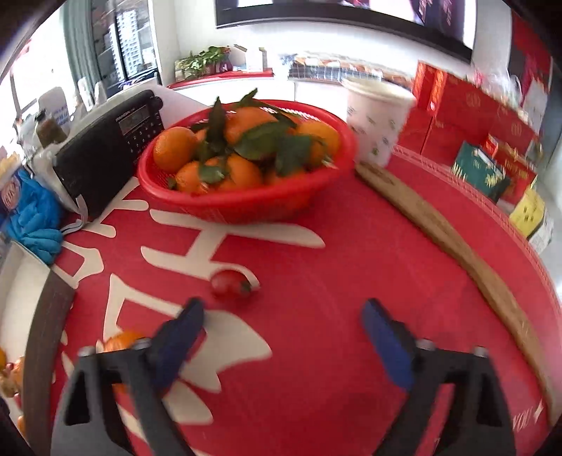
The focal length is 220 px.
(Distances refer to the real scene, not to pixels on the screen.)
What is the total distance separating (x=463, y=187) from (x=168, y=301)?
325 mm

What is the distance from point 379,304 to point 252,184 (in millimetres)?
94

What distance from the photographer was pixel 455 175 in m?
0.208

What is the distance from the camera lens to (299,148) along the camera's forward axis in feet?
0.408

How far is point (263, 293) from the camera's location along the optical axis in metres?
0.125

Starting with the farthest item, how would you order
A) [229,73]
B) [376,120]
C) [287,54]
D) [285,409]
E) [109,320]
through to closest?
[229,73] > [287,54] > [376,120] > [109,320] > [285,409]

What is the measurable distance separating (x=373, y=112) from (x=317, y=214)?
10.6 cm

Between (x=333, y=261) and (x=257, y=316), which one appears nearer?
(x=257, y=316)

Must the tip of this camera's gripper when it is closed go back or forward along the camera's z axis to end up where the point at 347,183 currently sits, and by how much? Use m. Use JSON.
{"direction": "forward", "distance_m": 0.057}

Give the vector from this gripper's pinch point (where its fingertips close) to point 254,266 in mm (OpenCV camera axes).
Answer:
(-20, -20, 7)

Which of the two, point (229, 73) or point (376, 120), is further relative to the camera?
point (229, 73)

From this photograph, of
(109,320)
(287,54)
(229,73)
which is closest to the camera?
(109,320)

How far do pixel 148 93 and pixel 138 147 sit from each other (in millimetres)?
72

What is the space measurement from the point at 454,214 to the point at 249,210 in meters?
0.195

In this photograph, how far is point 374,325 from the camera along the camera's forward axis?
0.093 m

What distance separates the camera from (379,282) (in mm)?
127

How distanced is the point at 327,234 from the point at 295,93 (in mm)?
1363

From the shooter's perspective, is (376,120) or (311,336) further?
(376,120)

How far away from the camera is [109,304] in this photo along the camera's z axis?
0.116 meters

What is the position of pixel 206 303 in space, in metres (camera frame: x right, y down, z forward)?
(-0.046, 0.038, 0.121)

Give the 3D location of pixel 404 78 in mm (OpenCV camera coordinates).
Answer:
(727, -976, 875)

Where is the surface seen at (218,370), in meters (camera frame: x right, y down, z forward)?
(-0.034, 0.070, 0.097)

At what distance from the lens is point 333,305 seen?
120mm

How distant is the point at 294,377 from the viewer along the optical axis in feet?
0.313

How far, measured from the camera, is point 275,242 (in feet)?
0.484

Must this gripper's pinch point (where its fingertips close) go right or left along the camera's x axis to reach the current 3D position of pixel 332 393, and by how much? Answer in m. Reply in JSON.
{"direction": "right", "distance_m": 0.024}

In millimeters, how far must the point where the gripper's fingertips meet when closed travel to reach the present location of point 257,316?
21
